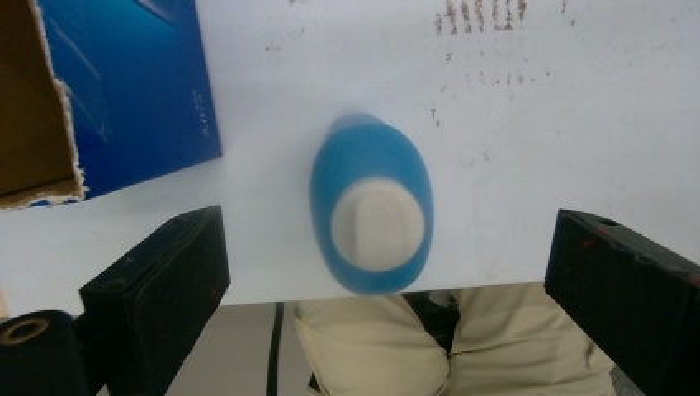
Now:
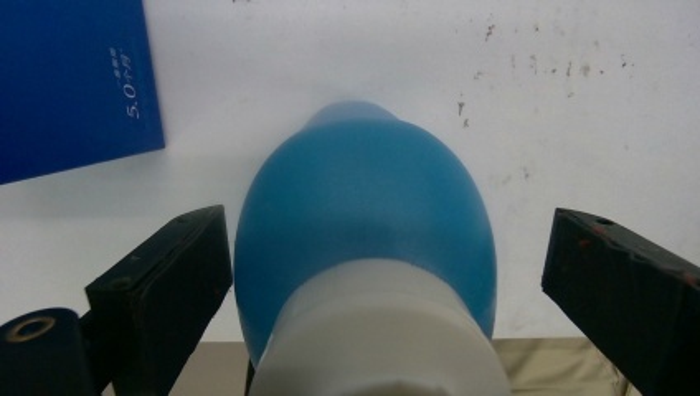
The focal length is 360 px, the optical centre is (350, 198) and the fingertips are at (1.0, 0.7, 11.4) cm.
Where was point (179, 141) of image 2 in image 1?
[232, 150]
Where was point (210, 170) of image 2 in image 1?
[254, 172]
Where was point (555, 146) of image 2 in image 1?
[505, 135]
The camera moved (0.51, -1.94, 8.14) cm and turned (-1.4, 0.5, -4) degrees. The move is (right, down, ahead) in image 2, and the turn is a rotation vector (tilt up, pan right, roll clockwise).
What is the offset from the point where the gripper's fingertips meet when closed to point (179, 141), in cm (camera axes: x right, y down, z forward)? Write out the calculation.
Match in image 1: (232, 150)
Lens distortion: small
Without the rotation = (232, 150) rotated by (1.4, -0.5, 4) degrees = (232, 133)
Shift in x = 232 - 179 = 53 px
Pixels from centre = 232 - 350 = -118 px
Depth = (focal length × move right - pixels from centre × move ahead) / shift = (360 × 0.51 - (-118) × 8.14) / 53 = (183.6 - (-960.52)) / 53 = 1144.12 / 53 = 21.6 cm
Right of the camera = (x - centre x) × depth / focal length = (179 - 350) × 21.6 / 360 = -10.3 cm
Down from the camera = (y - centre y) × depth / focal length = (141 - 198) × 21.6 / 360 = -3.4 cm
Offset = (right, down, depth) - fingertips = (-10.3, -3.4, 21.6) - (1.0, 0.7, 11.4) = (-11.3, -4.1, 10.2) cm
Would closing now pinch that exact spot? no
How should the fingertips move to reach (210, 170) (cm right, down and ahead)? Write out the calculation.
Match in image 1: (254, 172)
Lens distortion: small
Without the rotation = (254, 172) rotated by (1.4, -0.5, 4) degrees = (253, 156)
Shift in x = 253 - 210 = 43 px
Pixels from centre = 253 - 350 = -97 px
Depth = (focal length × move right - pixels from centre × move ahead) / shift = (360 × 0.51 - (-97) × 8.14) / 43 = (183.6 - (-789.58)) / 43 = 973.18 / 43 = 22.6 cm
Right of the camera = (x - centre x) × depth / focal length = (210 - 350) × 22.6 / 360 = -8.8 cm
Down from the camera = (y - centre y) × depth / focal length = (170 - 198) × 22.6 / 360 = -1.8 cm
Offset = (right, down, depth) - fingertips = (-8.8, -1.8, 22.6) - (1.0, 0.7, 11.4) = (-9.8, -2.5, 11.2) cm
Would closing now pinch that exact spot? no
